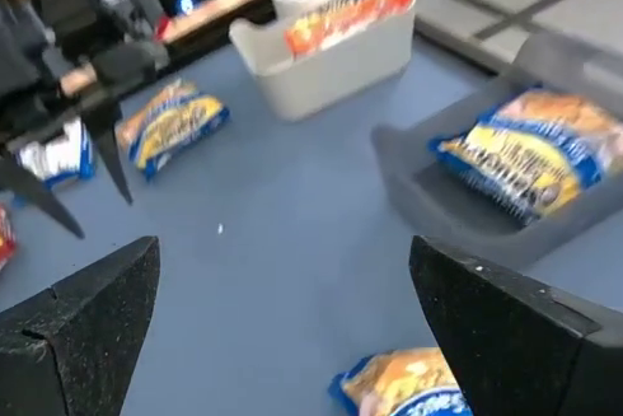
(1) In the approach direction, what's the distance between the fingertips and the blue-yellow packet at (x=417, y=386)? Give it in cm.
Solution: 9.6cm.
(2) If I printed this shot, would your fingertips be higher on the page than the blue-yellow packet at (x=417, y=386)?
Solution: Yes.
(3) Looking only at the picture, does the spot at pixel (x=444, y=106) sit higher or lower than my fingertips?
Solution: Higher.
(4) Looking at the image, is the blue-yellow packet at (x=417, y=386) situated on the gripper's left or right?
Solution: Right.
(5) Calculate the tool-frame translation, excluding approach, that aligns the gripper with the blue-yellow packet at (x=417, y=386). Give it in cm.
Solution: 8.7cm to the right and 14.2cm down.
